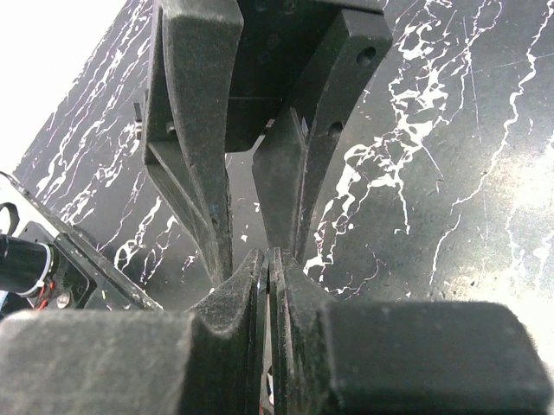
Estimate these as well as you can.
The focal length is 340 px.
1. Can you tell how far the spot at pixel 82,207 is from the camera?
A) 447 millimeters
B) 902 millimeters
A)
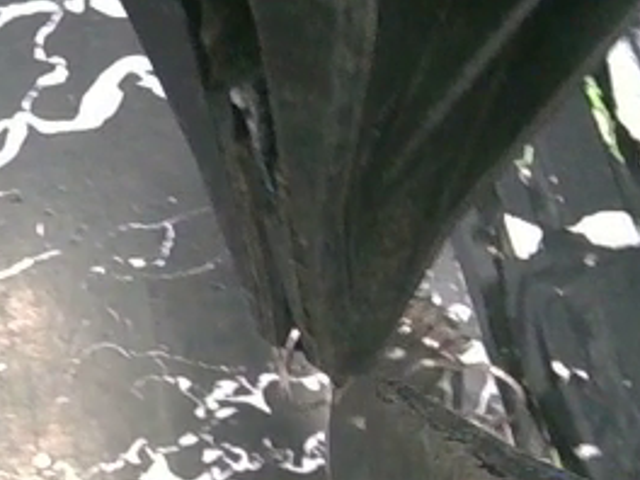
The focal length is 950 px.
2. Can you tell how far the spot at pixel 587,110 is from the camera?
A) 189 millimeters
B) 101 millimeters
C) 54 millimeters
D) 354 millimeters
D)
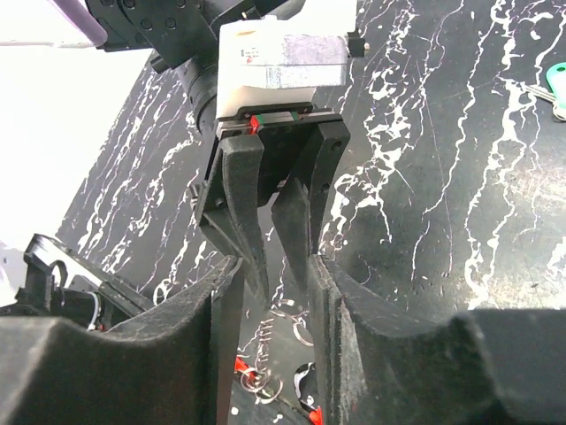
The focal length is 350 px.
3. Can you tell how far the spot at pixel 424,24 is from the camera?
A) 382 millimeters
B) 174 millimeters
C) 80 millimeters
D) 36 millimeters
A)
